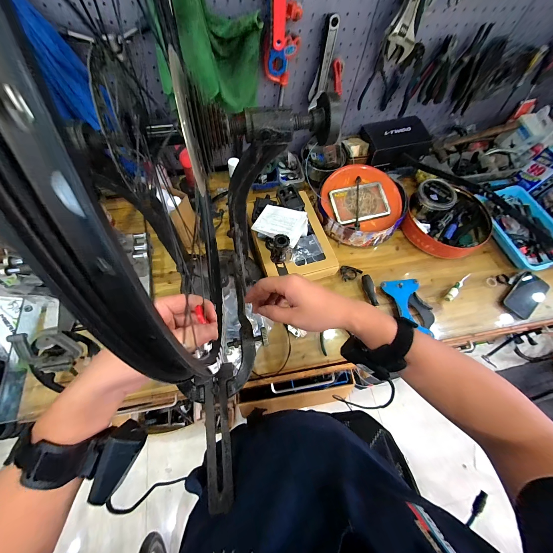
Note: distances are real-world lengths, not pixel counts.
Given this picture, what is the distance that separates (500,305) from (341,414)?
2.323ft

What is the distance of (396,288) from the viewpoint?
0.776 meters

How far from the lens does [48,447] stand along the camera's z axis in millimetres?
208

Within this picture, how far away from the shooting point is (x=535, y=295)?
2.767 ft

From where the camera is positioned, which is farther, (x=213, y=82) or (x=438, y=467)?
(x=438, y=467)

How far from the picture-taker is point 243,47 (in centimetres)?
60.9

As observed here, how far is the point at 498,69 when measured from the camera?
81.0cm

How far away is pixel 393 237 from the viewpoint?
0.911m

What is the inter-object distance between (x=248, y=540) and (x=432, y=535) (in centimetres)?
14.8

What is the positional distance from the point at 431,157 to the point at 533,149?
0.373 metres

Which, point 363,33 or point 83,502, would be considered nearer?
point 363,33

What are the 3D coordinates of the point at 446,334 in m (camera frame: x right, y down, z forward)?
(0.531, 0.180, 0.786)

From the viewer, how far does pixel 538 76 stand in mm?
829

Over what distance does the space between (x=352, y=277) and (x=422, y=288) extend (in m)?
0.234

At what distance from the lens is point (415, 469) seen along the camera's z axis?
1203 mm

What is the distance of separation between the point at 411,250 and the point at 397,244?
5.0cm

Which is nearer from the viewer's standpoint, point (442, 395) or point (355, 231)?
point (442, 395)

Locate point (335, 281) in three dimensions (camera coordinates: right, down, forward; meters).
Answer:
(0.190, 0.015, 0.807)

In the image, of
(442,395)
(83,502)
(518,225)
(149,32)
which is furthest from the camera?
(83,502)

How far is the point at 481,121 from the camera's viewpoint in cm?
96.7

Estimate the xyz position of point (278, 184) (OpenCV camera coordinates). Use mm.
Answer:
(7, -343, 924)

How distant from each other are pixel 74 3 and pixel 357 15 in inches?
25.95

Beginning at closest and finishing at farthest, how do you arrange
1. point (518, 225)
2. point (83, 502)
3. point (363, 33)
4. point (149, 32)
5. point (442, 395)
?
point (442, 395) < point (149, 32) < point (363, 33) < point (518, 225) < point (83, 502)
